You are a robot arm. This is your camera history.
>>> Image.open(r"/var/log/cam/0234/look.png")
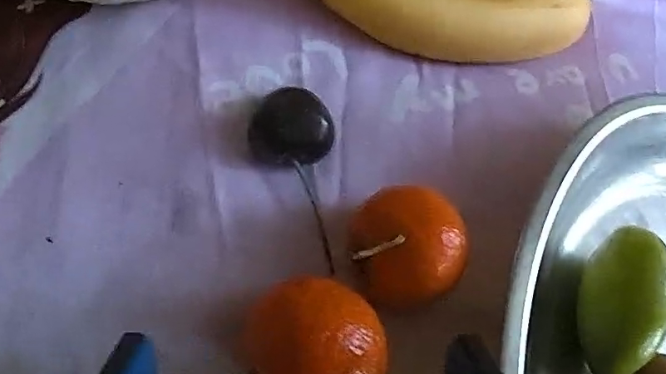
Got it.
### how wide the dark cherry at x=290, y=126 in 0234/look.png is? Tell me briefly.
Looks like 2.8 cm.

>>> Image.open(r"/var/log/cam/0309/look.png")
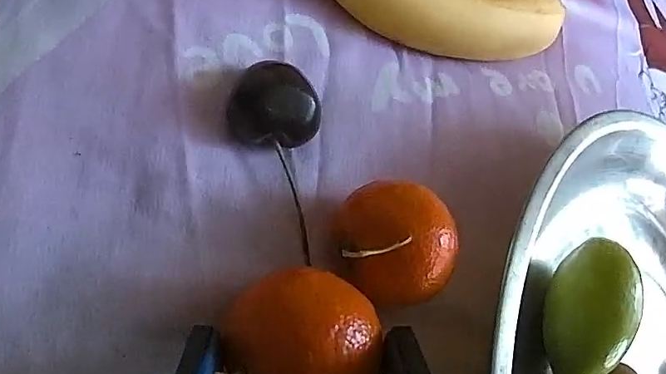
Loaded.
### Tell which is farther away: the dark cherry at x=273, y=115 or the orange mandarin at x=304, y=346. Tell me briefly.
It's the dark cherry.

